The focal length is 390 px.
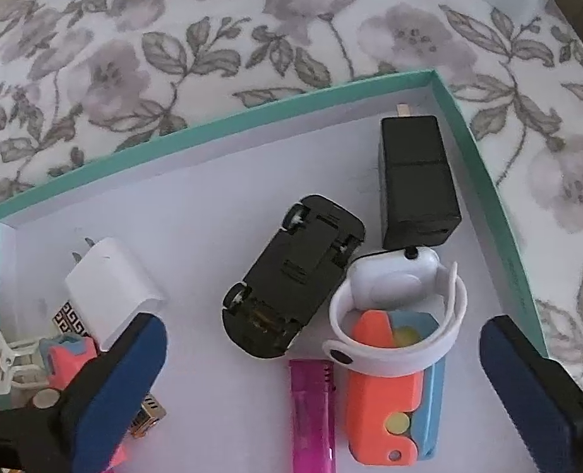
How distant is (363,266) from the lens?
155 millimetres

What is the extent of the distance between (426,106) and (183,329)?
0.174 m

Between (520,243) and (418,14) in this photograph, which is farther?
(418,14)

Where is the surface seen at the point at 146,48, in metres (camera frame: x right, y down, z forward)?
(-0.107, -0.133, 0.244)

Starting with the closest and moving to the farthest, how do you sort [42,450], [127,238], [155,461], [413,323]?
[42,450], [413,323], [155,461], [127,238]

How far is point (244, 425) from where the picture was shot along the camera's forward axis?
0.578 feet

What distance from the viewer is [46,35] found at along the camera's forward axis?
0.276 meters

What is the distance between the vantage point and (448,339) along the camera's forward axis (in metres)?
0.138

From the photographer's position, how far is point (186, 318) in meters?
0.193

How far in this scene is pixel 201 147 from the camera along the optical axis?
200mm

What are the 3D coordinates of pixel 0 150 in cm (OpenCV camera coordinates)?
(-24.4, -6.4, 25.0)

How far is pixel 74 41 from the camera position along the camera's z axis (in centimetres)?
26.4

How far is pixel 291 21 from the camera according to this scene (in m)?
0.232

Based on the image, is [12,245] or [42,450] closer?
[42,450]

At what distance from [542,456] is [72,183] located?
24.3cm

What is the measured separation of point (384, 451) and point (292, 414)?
0.046 m

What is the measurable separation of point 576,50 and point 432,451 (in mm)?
273

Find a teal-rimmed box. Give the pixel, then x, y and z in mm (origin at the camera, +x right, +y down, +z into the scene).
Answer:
(212, 129), at (-41, -54, 189)
